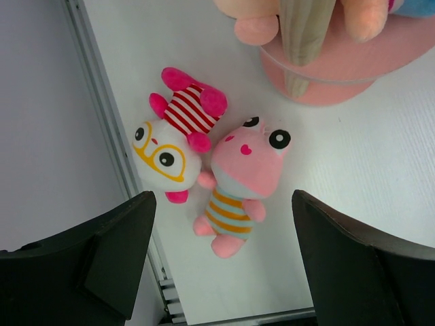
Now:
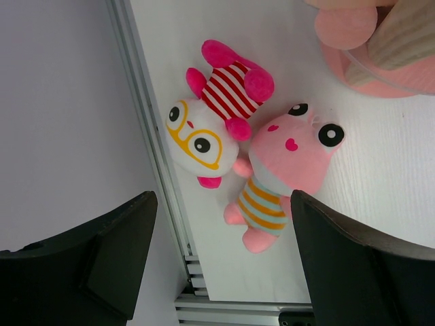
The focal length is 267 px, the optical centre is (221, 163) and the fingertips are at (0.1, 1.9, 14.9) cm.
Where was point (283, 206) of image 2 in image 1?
[246, 209]
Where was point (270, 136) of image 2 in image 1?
[227, 145]
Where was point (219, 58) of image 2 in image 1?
[177, 82]
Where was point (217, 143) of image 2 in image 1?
[181, 156]
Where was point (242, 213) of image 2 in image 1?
[209, 222]
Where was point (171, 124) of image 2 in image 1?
[137, 143]
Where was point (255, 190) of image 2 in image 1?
[220, 197]
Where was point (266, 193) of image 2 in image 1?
[230, 199]
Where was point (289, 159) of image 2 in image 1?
[245, 163]
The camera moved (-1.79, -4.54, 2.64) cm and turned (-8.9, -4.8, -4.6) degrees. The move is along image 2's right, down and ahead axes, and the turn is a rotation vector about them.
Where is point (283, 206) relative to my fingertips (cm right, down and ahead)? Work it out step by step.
Match in image 1: (246, 209)
Lens distortion: small
Without the rotation = (246, 209) rotated by (8.9, 4.8, 4.6) degrees = (266, 170)
Parallax in y = 170 − 206 = -36 px
Pixels from centre = 170 − 163 = 7 px
Depth = (focal length × move down − pixels from centre × move ahead) ÷ parallax = (267 × (-4.54) − 7 × 2.64) ÷ (-36) = (-1212.18 − 18.48) ÷ (-36) = -1230.66 ÷ (-36) = 34.2 cm
Right of the camera = (x − centre x) × depth ÷ focal length = (283 − 221) × 34.2 ÷ 267 = 7.9 cm
Down from the camera = (y − centre y) × depth ÷ focal length = (206 − 163) × 34.2 ÷ 267 = 5.5 cm
Offset = (right, down, depth) − fingertips = (7.9, 5.5, 34.2) − (0.1, 1.9, 14.9) = (7.8, 3.6, 19.3) cm
Is that point where the fingertips would close? no
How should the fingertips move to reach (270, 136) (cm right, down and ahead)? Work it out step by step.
Match in image 1: (227, 145)
Lens distortion: small
Without the rotation = (227, 145) rotated by (8.9, 4.8, 4.6) degrees = (253, 104)
Parallax in y = 104 − 136 = -32 px
Pixels from centre = 104 − 163 = -59 px
Depth = (focal length × move down − pixels from centre × move ahead) ÷ parallax = (267 × (-4.54) − (-59) × 2.64) ÷ (-32) = (-1212.18 − (-155.76)) ÷ (-32) = -1056.42 ÷ (-32) = 33.0 cm
Right of the camera = (x − centre x) × depth ÷ focal length = (270 − 221) × 33.0 ÷ 267 = 6.1 cm
Down from the camera = (y − centre y) × depth ÷ focal length = (136 − 163) × 33.0 ÷ 267 = -3.3 cm
Offset = (right, down, depth) − fingertips = (6.1, -3.3, 33.0) − (0.1, 1.9, 14.9) = (6.0, -5.2, 18.1) cm
Is that point where the fingertips would close? no
